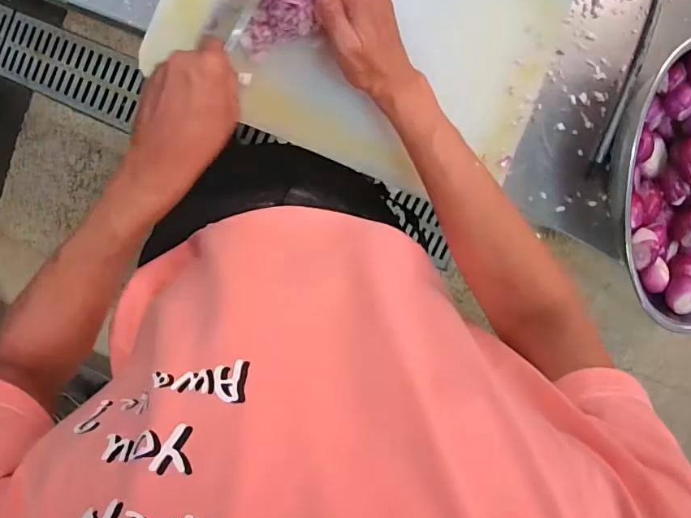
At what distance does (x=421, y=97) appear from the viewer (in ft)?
1.338

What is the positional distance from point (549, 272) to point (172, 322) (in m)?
0.287

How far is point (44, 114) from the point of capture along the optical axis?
1256mm

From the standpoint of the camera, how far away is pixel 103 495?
17.0 cm

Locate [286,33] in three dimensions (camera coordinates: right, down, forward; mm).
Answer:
(-52, -209, 429)

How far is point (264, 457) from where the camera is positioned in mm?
191

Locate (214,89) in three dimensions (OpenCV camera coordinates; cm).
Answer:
(-9.3, -12.1, 33.4)

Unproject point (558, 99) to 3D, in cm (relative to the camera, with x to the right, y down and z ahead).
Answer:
(25.1, -17.4, 52.0)

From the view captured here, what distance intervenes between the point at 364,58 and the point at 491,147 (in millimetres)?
183

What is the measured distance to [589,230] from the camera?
1.972 feet

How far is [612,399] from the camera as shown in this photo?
0.275 metres

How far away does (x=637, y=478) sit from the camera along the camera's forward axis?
0.668 ft

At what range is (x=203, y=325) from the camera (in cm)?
27.0

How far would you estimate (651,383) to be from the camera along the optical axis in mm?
2276
